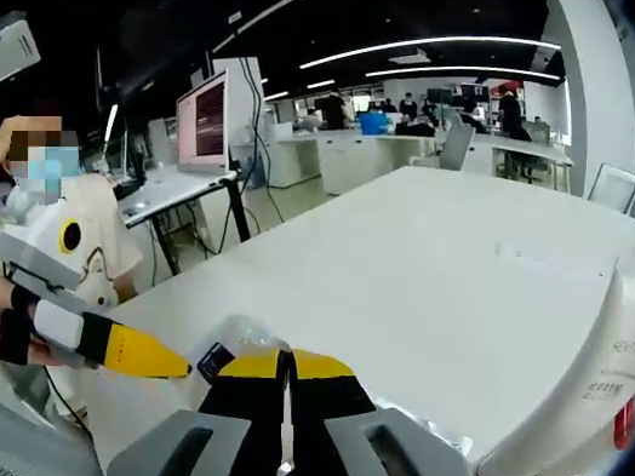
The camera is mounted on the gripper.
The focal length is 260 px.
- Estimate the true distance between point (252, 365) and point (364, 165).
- 264.0 cm
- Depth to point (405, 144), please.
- 245.1 cm
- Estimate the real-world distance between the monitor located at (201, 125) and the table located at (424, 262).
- 58.5 cm
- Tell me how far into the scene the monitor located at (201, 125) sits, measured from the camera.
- 55.5 cm
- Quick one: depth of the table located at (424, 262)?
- 37.7 cm
